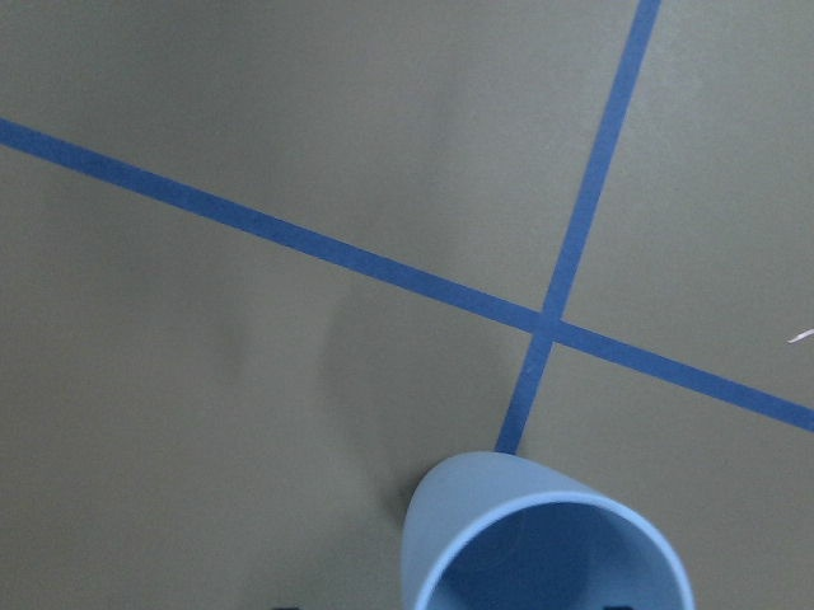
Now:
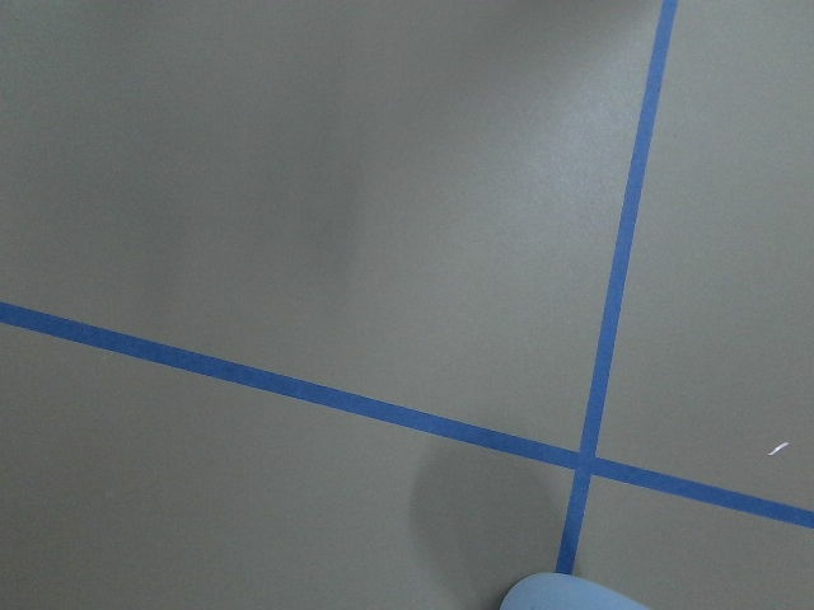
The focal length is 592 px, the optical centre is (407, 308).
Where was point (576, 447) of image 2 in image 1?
[537, 307]
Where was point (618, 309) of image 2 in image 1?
[612, 138]
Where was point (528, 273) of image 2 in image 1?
[498, 80]
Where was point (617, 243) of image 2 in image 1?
[620, 53]
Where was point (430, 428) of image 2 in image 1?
[351, 264]
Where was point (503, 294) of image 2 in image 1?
[461, 103]
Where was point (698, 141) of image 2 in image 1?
out of view
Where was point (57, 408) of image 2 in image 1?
out of view
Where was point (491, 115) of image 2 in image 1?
out of view
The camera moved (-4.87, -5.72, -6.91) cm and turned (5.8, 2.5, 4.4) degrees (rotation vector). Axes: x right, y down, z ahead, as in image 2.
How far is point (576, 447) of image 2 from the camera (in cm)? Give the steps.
Same point in image 1: (537, 307)
Lens distortion: small
Without the rotation = (537, 307) rotated by (-5.8, -2.5, -4.4) degrees = (512, 358)
Disparity in y = 358 - 447 = -89 px
Pixels from centre = 358 - 308 = 50 px
Depth = (focal length × move down - pixels from centre × move ahead) / disparity = (592 × (-5.72) - 50 × (-6.91)) / (-89) = (-3386.24 - (-345.5)) / (-89) = -3040.74 / (-89) = 34.2 cm
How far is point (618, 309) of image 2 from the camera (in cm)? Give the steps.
Same point in image 1: (612, 138)
Lens distortion: small
Without the rotation = (612, 138) rotated by (-5.8, -2.5, -4.4) degrees = (568, 189)
Disparity in y = 189 - 309 = -120 px
Pixels from centre = 189 - 308 = -119 px
Depth = (focal length × move down - pixels from centre × move ahead) / disparity = (592 × (-5.72) - (-119) × (-6.91)) / (-120) = (-3386.24 - 822.29) / (-120) = -4208.53 / (-120) = 35.1 cm
